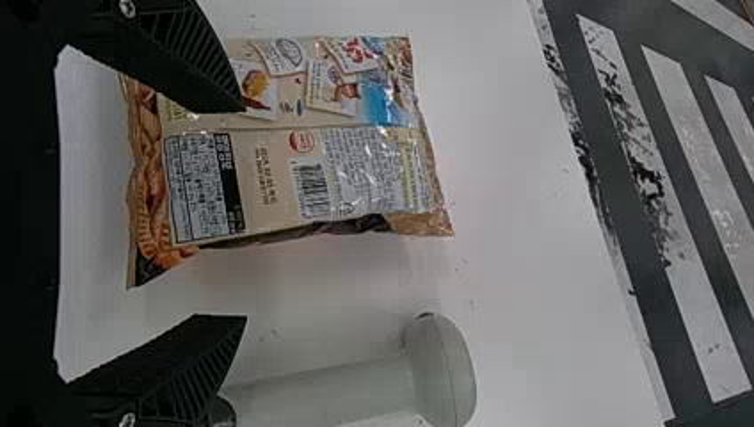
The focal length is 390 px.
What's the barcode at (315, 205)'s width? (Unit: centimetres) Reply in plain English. The real-world width of the barcode at (315, 205) is close to 1.7cm.
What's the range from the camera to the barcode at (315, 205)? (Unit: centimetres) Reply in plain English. The image puts the barcode at (315, 205) at a depth of 23.2cm.
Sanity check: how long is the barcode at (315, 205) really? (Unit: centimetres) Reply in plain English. The estimate for the length of the barcode at (315, 205) is 3.6cm.
